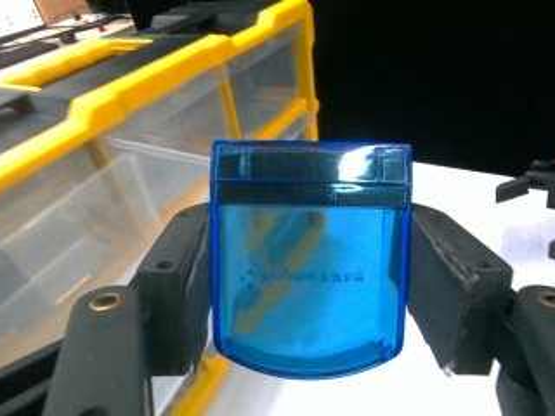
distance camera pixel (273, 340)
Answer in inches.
3.6
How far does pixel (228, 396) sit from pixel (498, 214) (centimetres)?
44.1
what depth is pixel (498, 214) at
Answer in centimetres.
54.3
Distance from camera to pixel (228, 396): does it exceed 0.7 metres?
no
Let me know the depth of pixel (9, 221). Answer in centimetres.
19.2
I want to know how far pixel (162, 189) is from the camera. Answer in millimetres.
225
